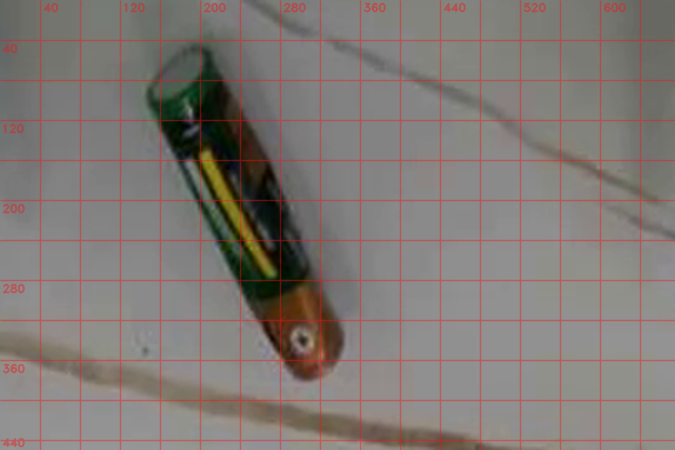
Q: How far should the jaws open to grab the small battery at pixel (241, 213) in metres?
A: Approximately 0.011m.
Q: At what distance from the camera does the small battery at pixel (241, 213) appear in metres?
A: Approximately 0.115m.
